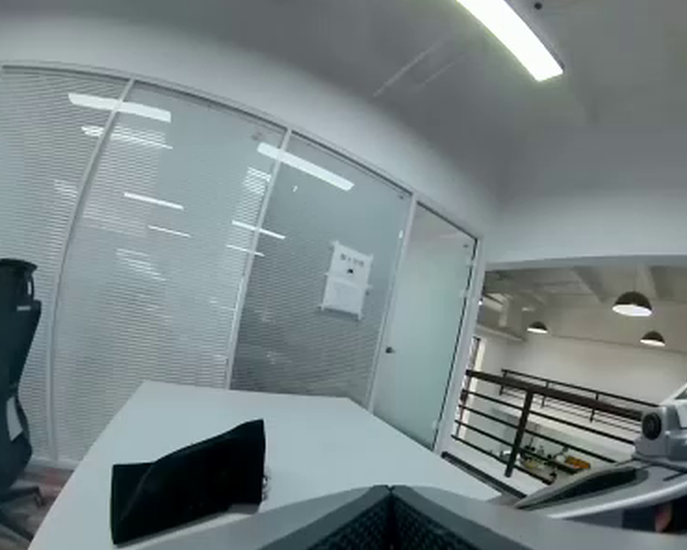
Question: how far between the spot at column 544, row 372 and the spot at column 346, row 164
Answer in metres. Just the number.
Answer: 3.92

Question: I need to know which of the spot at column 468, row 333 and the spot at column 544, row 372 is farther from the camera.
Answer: spot at column 544, row 372

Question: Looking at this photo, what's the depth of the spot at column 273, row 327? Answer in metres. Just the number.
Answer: 1.75

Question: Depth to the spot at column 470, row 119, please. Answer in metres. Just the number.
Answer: 2.78

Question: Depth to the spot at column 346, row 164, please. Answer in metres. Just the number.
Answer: 2.10

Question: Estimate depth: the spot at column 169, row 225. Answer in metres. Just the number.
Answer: 1.57

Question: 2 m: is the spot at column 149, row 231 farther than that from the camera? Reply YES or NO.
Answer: NO

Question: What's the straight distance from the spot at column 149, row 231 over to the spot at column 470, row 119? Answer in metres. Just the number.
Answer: 3.07

